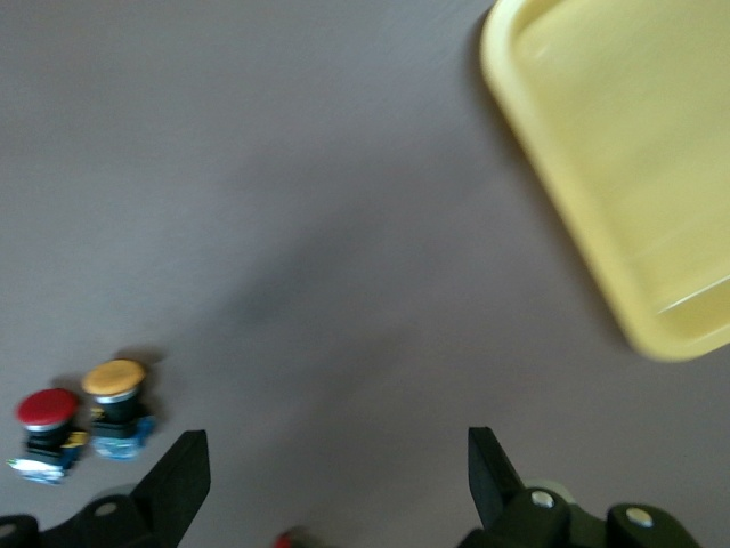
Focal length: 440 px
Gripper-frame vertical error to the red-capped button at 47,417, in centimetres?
7.3 centimetres down
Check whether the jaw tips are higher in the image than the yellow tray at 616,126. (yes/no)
no
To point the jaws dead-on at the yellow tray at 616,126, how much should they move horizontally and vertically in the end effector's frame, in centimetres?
16.7 centimetres to the right; 13.9 centimetres up
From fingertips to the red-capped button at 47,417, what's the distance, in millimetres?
309 millimetres
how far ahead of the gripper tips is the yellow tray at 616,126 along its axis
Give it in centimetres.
12.4 centimetres
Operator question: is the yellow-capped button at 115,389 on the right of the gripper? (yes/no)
no
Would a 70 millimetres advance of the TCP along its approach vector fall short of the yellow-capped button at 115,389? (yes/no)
yes
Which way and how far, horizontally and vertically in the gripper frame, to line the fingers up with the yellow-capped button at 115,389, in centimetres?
18.0 centimetres to the left; 4.7 centimetres down
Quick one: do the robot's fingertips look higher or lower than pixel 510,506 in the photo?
higher
